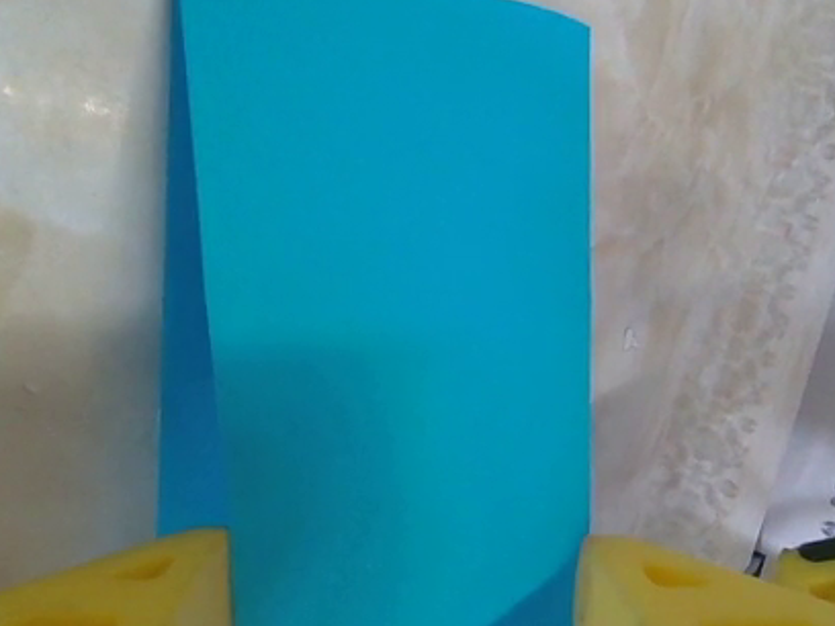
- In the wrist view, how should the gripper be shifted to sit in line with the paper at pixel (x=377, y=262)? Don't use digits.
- Zero centimetres left, then three centimetres up
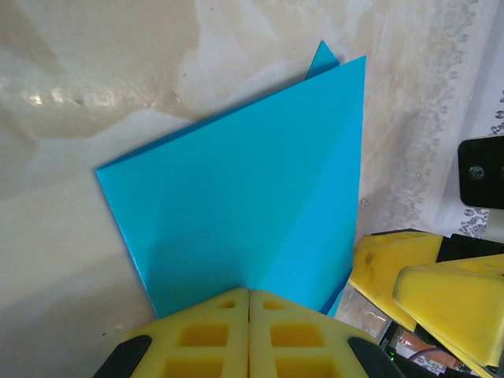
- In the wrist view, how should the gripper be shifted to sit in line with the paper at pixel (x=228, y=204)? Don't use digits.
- One centimetre left, then three centimetres up
